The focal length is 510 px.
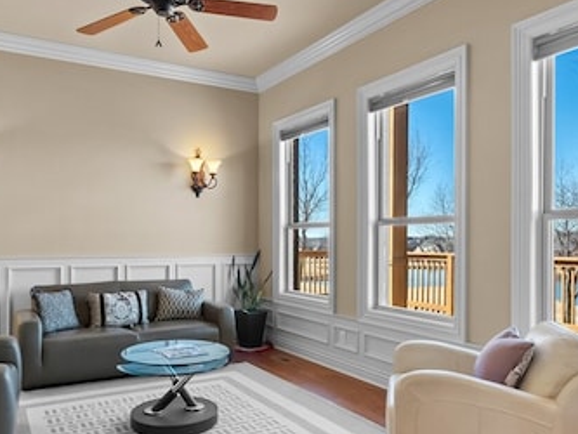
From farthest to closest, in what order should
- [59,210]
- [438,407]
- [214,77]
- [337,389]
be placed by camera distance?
[214,77]
[59,210]
[337,389]
[438,407]

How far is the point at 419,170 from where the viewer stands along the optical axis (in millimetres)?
4319

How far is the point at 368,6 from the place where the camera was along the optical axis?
4.32m

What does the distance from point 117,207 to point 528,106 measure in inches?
153

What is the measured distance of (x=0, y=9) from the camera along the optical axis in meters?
4.15

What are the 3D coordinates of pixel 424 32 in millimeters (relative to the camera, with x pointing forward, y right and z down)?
(3995, 1001, -1375)

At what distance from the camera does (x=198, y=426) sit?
3017 mm

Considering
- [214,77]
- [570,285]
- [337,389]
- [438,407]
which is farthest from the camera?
[214,77]

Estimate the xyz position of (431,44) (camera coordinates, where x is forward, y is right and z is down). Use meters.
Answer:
(3.93, 1.04, -1.26)

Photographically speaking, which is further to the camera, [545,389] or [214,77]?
[214,77]

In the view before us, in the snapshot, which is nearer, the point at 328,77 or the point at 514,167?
the point at 514,167

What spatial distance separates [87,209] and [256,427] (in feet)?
10.0

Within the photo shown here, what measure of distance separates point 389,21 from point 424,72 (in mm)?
625

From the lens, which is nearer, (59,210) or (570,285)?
(570,285)

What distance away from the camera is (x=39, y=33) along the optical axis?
4666mm

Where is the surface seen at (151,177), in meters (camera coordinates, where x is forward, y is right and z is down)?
(5.49, -1.52, -0.42)

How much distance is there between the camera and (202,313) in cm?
496

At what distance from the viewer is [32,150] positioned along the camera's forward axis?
15.9 ft

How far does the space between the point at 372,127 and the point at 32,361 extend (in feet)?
11.4

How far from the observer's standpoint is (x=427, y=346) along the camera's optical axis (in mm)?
3006

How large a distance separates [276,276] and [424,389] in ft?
11.7

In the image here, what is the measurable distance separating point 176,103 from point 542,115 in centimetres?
374

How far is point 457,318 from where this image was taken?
3.61 metres
